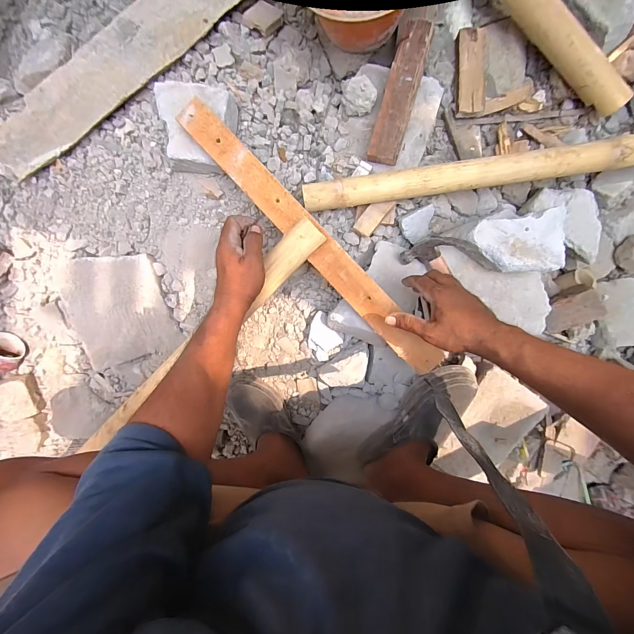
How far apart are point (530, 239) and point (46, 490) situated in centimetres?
73.6

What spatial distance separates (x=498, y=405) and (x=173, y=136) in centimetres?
83.3

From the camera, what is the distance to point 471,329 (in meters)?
0.41

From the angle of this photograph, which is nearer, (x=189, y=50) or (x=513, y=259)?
(x=513, y=259)

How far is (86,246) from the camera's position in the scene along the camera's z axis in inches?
26.29

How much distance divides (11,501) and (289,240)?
0.44m

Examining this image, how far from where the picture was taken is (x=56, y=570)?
21.0cm

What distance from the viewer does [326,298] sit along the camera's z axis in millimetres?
655

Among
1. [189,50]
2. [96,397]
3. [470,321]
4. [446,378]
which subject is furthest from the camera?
[96,397]

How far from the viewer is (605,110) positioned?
615 millimetres

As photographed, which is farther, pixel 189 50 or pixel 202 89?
pixel 189 50

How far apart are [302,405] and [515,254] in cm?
50.3

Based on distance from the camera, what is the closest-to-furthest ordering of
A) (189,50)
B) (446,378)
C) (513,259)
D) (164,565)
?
(164,565) → (513,259) → (446,378) → (189,50)

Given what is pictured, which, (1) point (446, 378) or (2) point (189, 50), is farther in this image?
(2) point (189, 50)

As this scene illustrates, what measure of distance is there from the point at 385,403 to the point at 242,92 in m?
0.72

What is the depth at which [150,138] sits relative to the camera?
657mm

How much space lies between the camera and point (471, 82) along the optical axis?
0.62m

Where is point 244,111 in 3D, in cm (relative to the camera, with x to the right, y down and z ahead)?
(-15.2, -43.2, 66.0)

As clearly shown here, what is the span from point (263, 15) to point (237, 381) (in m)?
0.77

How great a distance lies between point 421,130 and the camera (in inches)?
24.63

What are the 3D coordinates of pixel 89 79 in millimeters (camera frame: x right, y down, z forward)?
(-446, -466, 614)

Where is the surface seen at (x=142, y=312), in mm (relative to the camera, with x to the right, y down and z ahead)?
(-372, -10, 666)

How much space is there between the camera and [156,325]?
68.2cm
